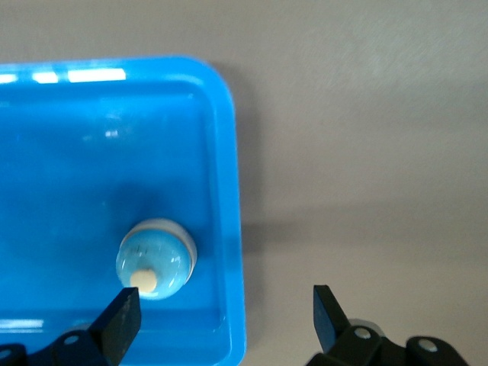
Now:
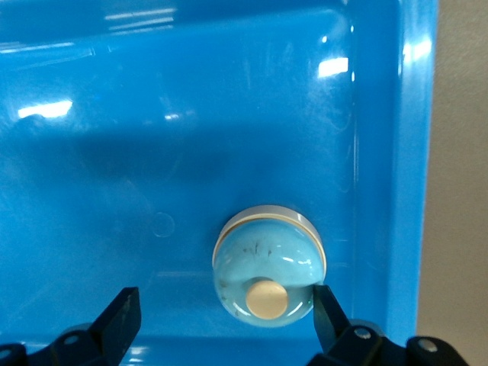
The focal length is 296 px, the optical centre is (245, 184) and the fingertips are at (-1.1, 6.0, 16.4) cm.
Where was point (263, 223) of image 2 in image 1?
[147, 231]
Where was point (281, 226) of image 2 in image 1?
[158, 234]
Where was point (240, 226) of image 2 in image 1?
[133, 234]
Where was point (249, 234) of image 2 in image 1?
[136, 239]
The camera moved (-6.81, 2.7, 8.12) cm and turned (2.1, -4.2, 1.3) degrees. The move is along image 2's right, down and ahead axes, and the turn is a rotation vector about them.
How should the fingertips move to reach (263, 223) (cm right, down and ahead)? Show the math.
Match in image 1: (147, 231)
Lens distortion: small
With the camera's turn undone = (147, 231) rotated by (-2.1, 4.2, -1.3) degrees = (171, 243)
Parallax in x = 171 - 263 = -92 px
Pixels from centre = 171 - 245 = -74 px
Depth = (focal length · move right - pixels from centre · move ahead) / parallax = (296 · (-6.81) - (-74) · 8.12) / (-92) = (-2015.76 - (-600.88)) / (-92) = -1414.88 / (-92) = 15.4 cm
Right of the camera = (x - centre x) · depth / focal length = (263 - 245) · 15.4 / 296 = 0.9 cm
Down from the camera = (y - centre y) · depth / focal length = (223 - 184) · 15.4 / 296 = 2.0 cm
Offset = (right, down, depth) - fingertips = (0.9, 2.0, 15.4) - (-1.1, 6.0, 16.4) = (2.0, -4.0, -1.0) cm
Between the fingers? no
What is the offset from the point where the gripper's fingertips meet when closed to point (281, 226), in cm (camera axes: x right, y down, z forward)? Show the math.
Match in image 1: (158, 234)
Lens distortion: small
With the camera's turn undone = (158, 234) rotated by (-2.1, 4.2, -1.3) degrees = (182, 246)
Parallax in x = 182 - 281 = -99 px
Pixels from centre = 182 - 245 = -63 px
Depth = (focal length · move right - pixels from centre · move ahead) / parallax = (296 · (-6.81) - (-63) · 8.12) / (-99) = (-2015.76 - (-511.56)) / (-99) = -1504.2 / (-99) = 15.2 cm
Right of the camera = (x - centre x) · depth / focal length = (281 - 245) · 15.2 / 296 = 1.8 cm
Down from the camera = (y - centre y) · depth / focal length = (226 - 184) · 15.2 / 296 = 2.2 cm
Offset = (right, down, depth) - fingertips = (1.8, 2.2, 15.2) - (-1.1, 6.0, 16.4) = (2.9, -3.8, -1.2) cm
Between the fingers? no
